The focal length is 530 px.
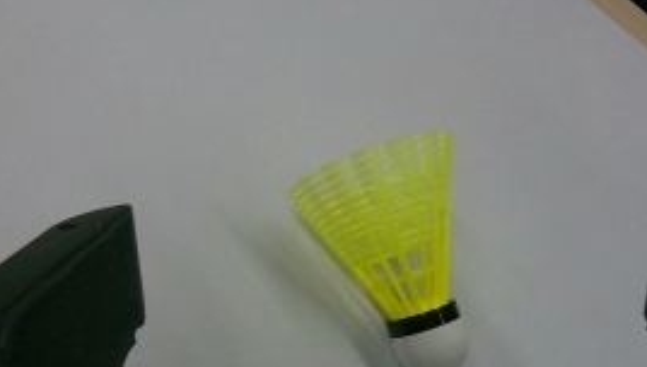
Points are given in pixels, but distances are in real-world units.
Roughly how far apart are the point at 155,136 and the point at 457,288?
0.460 feet

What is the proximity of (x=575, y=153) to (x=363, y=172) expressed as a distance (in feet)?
0.55

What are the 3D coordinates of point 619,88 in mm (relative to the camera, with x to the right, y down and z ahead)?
(187, -60, 322)

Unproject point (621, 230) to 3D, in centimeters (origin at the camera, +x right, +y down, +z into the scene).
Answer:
(15.0, 2.4, 25.5)

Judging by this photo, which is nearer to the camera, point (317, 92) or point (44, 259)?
point (44, 259)

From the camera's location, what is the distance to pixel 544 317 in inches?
8.52

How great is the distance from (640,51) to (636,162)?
0.366 ft

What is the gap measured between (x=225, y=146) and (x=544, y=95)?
0.19 metres

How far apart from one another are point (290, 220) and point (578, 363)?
0.431 ft

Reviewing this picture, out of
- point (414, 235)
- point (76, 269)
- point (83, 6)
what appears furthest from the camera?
point (83, 6)

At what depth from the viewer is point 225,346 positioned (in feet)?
0.59

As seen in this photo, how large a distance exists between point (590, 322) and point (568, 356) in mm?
22

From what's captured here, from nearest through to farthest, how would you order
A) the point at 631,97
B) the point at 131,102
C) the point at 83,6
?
the point at 131,102 < the point at 83,6 < the point at 631,97

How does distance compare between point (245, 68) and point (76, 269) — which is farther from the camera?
point (245, 68)

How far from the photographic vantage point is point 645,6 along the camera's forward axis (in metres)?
1.67

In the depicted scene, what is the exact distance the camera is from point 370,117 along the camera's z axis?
257 millimetres

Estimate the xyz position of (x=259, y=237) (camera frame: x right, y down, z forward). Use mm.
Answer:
(-25, 21, 206)

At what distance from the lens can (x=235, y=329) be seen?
0.18m

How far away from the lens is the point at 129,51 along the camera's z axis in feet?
0.80

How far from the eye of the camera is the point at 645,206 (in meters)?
0.27

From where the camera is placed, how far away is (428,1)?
1.073 feet

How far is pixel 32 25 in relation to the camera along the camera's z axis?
0.24 m

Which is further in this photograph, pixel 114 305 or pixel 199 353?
pixel 199 353
